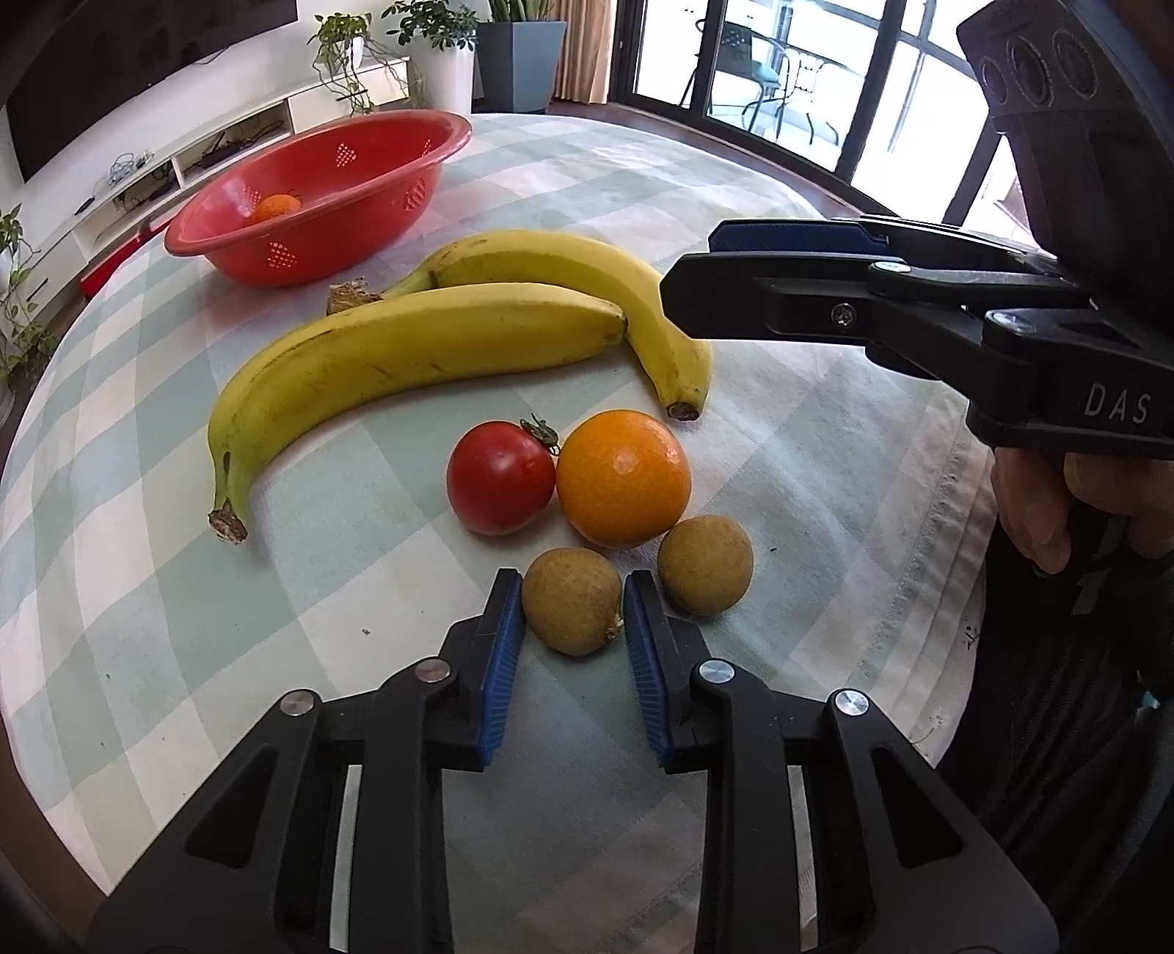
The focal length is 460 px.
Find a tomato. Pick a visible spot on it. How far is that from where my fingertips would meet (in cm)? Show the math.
Where the fingertips would meet: pixel (571, 589), depth ≈ 13.1 cm
Tomato: pixel (499, 481), depth ≈ 12.1 cm
Ahead = object depth - fingertip depth = 12.1 - 13.1 = -1.0 cm
Right of the fingertips ≈ -1.9 cm
Down from the fingertips ≈ -3.2 cm
Distance = √(ahead² + right² + down²) = √((-1.0)² + (-1.9)² + (-3.2)²) = 3.9 cm
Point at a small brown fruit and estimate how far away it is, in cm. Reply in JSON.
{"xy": [572, 588], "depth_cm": 10.9}
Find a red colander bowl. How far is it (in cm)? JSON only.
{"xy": [344, 213], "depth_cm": 16.5}
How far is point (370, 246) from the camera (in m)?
0.203
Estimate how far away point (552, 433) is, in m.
0.134
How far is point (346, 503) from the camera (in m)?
0.139
